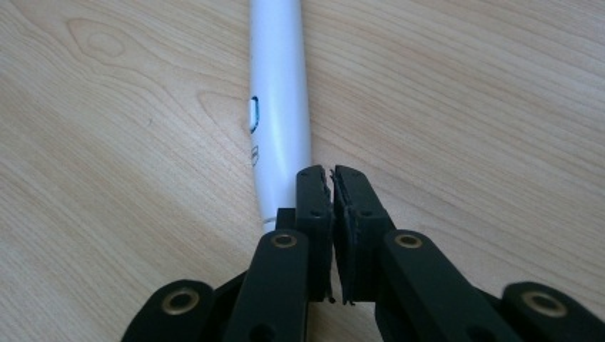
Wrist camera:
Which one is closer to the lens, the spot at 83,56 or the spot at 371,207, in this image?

The spot at 371,207.

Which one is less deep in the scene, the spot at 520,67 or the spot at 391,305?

The spot at 391,305.

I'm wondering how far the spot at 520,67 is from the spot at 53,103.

23.0 centimetres.

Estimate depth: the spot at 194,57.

16.0 centimetres.

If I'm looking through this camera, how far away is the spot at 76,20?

17.6 centimetres.

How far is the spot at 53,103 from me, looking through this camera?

15.5 centimetres.

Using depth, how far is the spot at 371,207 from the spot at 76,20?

20.0 centimetres.

